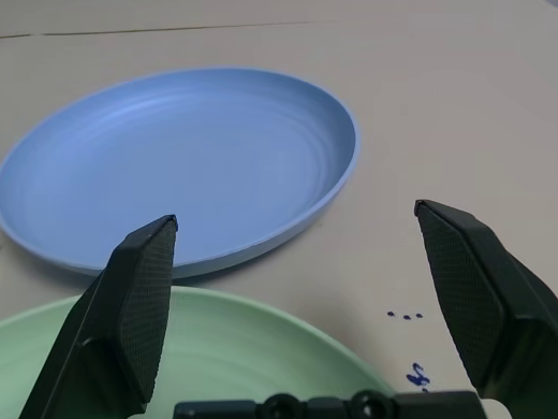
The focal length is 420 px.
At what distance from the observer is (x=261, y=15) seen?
0.458 meters

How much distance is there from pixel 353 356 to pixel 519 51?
33.4 cm

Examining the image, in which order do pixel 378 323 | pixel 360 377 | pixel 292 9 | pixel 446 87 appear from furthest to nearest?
pixel 292 9
pixel 446 87
pixel 378 323
pixel 360 377

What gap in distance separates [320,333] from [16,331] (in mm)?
117

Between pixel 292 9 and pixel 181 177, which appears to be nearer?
pixel 181 177

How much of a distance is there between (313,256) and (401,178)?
79 millimetres

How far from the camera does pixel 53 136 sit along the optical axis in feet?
0.861

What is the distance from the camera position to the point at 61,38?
46.1 centimetres

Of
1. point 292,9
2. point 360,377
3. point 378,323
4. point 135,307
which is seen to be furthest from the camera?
point 292,9

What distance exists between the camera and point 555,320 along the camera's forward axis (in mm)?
76

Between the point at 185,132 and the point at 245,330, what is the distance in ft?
0.559

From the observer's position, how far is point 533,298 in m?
0.080

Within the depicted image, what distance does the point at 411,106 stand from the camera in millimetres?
302

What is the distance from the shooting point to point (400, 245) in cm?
20.9

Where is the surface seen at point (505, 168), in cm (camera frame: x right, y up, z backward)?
(13.3, 2.4, -25.1)

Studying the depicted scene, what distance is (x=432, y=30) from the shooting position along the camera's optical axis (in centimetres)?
39.7

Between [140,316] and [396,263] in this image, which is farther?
[396,263]

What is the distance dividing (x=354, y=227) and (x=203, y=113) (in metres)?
0.154

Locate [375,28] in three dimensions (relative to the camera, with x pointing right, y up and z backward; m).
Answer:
(0.093, 0.176, -0.409)

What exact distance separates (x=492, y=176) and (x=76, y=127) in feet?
0.857

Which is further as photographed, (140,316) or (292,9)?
(292,9)

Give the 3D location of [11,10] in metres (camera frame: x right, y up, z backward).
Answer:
(-0.363, 0.271, -0.550)

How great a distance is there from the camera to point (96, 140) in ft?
0.904
